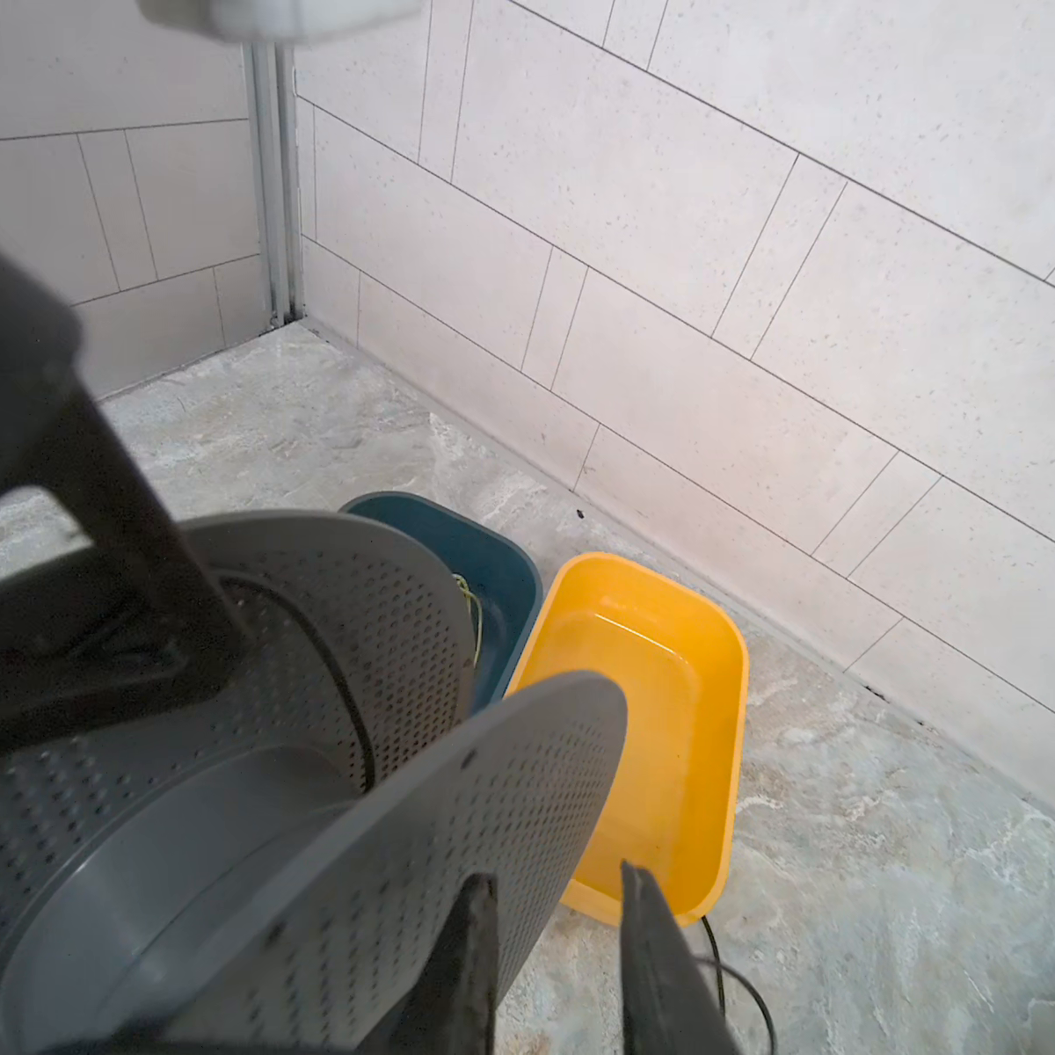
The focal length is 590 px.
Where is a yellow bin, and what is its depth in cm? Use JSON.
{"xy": [622, 624], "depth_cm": 52.5}
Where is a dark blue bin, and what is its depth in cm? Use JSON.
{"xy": [469, 547], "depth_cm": 47.9}
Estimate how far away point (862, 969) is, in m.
0.413
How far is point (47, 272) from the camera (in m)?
0.498
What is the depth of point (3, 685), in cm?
8.3
